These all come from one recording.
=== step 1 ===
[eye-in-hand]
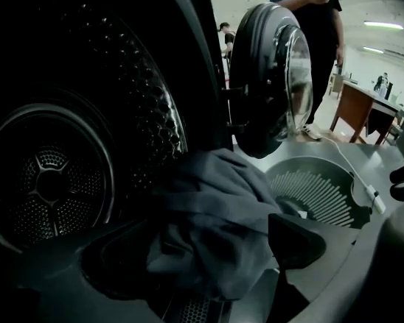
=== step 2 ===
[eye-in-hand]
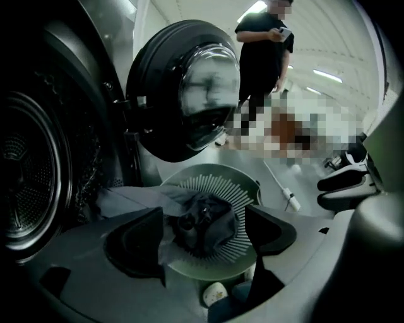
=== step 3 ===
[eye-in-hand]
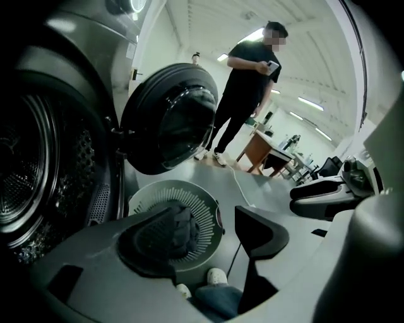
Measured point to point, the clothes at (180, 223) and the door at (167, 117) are 433 mm apart.
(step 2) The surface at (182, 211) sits 295 mm from the camera.
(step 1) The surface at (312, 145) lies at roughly 609 mm from the camera.
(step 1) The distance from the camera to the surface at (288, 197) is 413 mm.
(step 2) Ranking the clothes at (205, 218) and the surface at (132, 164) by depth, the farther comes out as the clothes at (205, 218).
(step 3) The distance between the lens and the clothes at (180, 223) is 385 mm.
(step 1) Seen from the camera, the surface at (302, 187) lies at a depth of 334 mm.
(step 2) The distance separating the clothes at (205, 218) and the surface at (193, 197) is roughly 94 mm.
